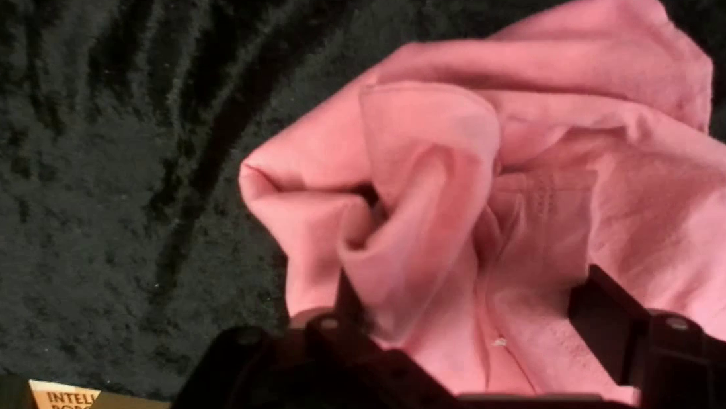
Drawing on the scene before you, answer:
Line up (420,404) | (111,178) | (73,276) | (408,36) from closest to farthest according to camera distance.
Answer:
(420,404), (408,36), (111,178), (73,276)

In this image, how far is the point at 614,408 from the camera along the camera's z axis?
0.090 meters

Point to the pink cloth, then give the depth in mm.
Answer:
[418, 129], 135 mm

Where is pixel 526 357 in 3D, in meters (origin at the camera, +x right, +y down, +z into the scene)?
(0.058, 0.054, 0.168)

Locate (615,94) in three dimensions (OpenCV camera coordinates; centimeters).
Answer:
(7.5, -3.3, 14.3)

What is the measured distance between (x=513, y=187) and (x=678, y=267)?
0.225 ft

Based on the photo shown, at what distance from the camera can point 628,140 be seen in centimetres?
14.8

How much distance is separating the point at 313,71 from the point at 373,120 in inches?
1.60

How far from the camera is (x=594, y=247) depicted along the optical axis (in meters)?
0.162

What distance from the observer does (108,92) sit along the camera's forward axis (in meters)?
0.176

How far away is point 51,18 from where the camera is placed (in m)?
0.167

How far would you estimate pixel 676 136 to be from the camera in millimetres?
145

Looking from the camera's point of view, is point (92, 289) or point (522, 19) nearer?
point (522, 19)

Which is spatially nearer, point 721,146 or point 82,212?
point 721,146

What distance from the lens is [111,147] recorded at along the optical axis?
0.610ft

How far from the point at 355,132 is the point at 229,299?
0.348ft

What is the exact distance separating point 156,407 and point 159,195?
61.5cm

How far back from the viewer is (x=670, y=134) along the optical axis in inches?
5.72
